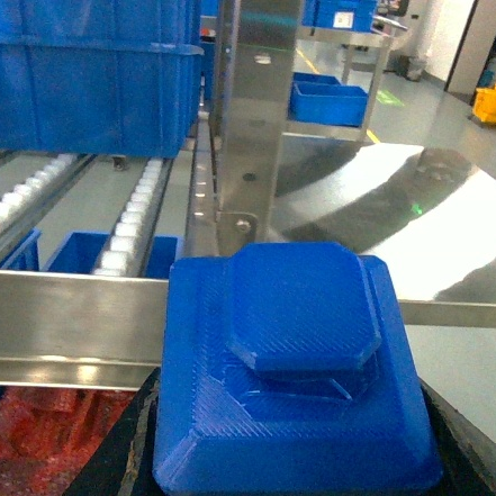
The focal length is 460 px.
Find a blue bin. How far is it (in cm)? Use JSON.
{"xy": [74, 258], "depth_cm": 136.5}
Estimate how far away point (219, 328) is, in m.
0.076
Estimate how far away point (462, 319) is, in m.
0.564
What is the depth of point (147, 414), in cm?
7.8
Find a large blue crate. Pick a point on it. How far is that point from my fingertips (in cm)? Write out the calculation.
Where the fingertips would meet: at (272, 384), depth ~ 10.0 cm
Large blue crate: at (57, 95), depth ~ 68.9 cm
Ahead = object depth - fingertip depth = 68.9 - 10.0 = 58.9 cm
Right of the fingertips ~ -27.3 cm
Down from the fingertips ~ -30.6 cm
Distance = sqrt(ahead**2 + right**2 + down**2) = sqrt(58.9**2 + (-27.3)**2 + (-30.6)**2) = 71.8 cm
